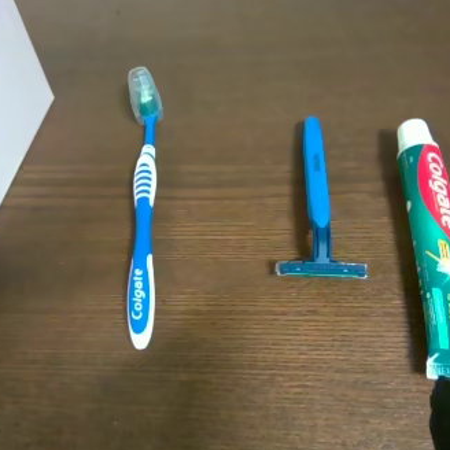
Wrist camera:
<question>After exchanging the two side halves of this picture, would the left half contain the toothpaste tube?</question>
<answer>Yes.</answer>
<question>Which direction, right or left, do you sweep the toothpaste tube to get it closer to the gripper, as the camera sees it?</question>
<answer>Left.</answer>
